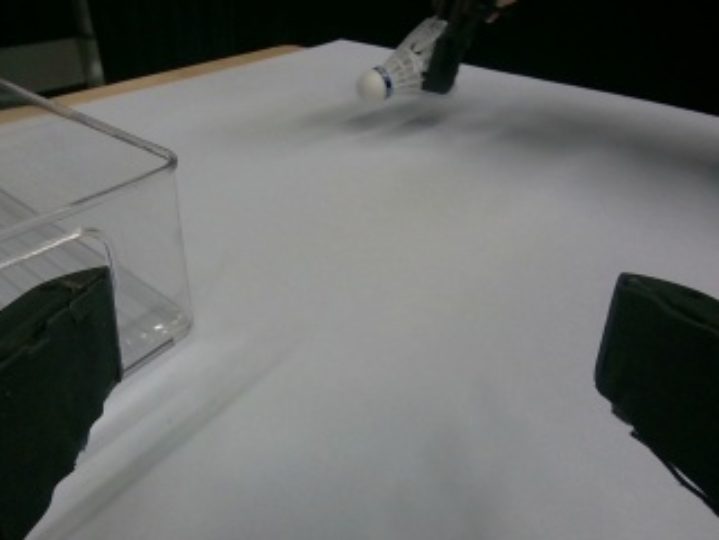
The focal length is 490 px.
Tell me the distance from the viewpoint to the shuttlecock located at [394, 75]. 0.391 m
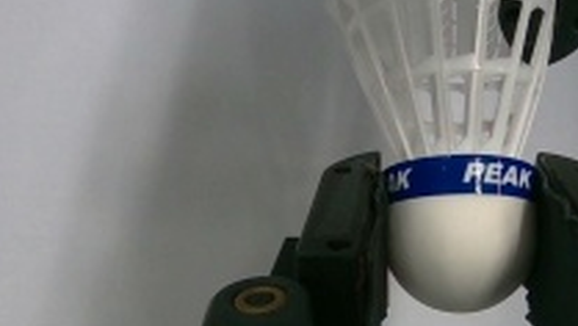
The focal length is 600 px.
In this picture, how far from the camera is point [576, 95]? 0.207 m
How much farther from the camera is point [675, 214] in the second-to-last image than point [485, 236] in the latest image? 0.259 m
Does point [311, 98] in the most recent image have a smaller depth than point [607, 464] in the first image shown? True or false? False
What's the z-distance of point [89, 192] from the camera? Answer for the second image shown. 0.221 m
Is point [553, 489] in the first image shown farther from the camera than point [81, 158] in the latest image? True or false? False
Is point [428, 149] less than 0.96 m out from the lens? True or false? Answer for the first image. True
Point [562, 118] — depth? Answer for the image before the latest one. 0.486 m
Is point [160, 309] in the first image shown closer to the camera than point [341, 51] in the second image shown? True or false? True
